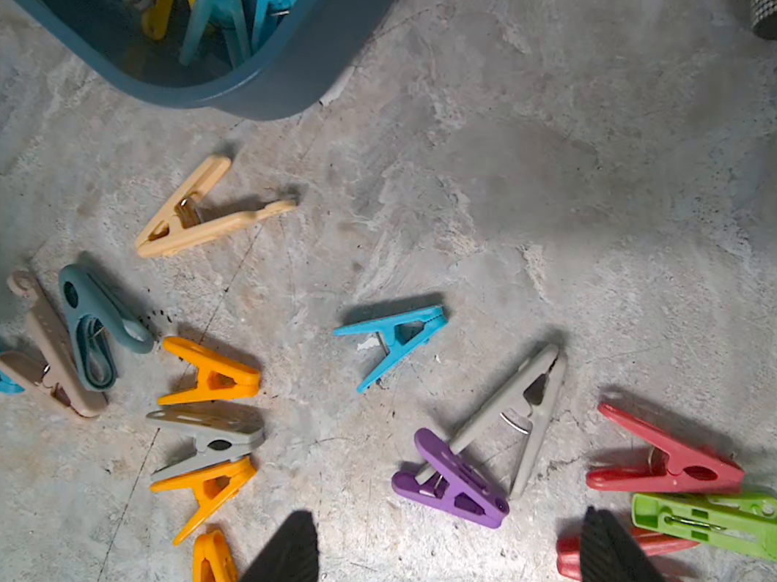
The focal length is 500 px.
- The arm sets a ruler down so it separates the green peg at [723, 520] from the purple peg at [459, 493]. Which side of the ruler is the purple peg at [459, 493] on in the image, left or right?
- Left.
- To make the purple peg at [459, 493] bump the green peg at [723, 520] by a sideways shove, should the shove go leftward or rightward, as the camera sees it?
- Rightward.
